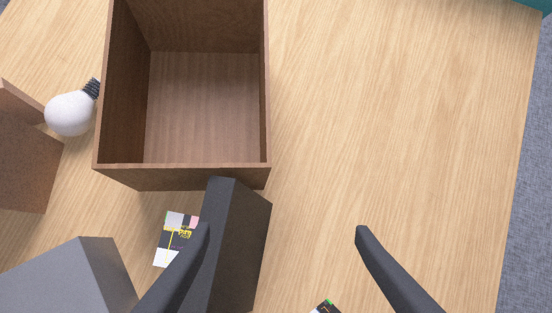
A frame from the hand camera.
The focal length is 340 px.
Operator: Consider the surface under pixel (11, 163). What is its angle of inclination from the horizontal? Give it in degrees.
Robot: 90
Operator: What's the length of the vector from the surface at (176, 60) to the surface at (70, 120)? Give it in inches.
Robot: 6.5
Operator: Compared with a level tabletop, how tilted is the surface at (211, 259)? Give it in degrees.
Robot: 20
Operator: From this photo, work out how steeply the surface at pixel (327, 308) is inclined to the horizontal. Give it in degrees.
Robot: 70
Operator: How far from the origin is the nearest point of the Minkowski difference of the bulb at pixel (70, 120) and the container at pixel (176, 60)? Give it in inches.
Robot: 1.7
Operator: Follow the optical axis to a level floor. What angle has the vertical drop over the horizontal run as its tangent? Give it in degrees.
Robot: 75
